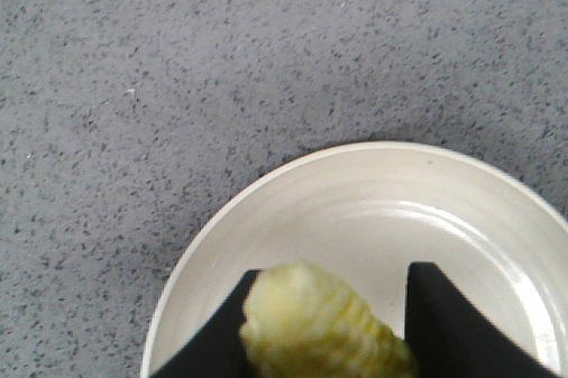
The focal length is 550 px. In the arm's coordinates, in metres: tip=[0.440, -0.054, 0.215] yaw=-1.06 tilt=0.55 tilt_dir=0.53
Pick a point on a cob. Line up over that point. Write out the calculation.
Cob: at (329, 357)
Where the gripper would land: (340, 300)
Error right in the picture: about -0.003 m
Error up in the picture: about -0.007 m
Picture right, in the arm's axes = (cos(yaw), sin(yaw)) = (cos(-1.06), sin(-1.06)) = (0.489, -0.872)
Picture up, in the arm's axes = (-sin(yaw), cos(yaw)) = (0.872, 0.489)
Move = error right * picture right + error up * picture up = -0.003 * (0.489, -0.872) + (-0.007) * (0.872, 0.489) = (-0.008, -0.001) m
New position = tip + move = (0.440, -0.054) + (-0.008, -0.001) = (0.432, -0.055) m
Distance to move = sqrt((-0.008)^2 + (-0.001)^2) = 0.008 m
Already lined up (within 0.02 m)? 0.008 < 0.02, so yes
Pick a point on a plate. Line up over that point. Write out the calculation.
Plate: at (474, 222)
Where the gripper would land: (340, 300)
Error right in the picture: about 0.060 m
Error up in the picture: about 0.025 m
Picture right, in the arm's axes = (cos(yaw), sin(yaw)) = (cos(-1.06), sin(-1.06)) = (0.489, -0.872)
Picture up, in the arm's axes = (-sin(yaw), cos(yaw)) = (0.872, 0.489)
Move = error right * picture right + error up * picture up = 0.060 * (0.489, -0.872) + 0.025 * (0.872, 0.489) = (0.051, -0.040) m
New position = tip + move = (0.440, -0.054) + (0.051, -0.040) = (0.491, -0.094) m
Distance to move = sqrt(0.051^2 + (-0.040)^2) = 0.065 m
Already lined up (within 0.02 m)? 0.065 >= 0.02, so no
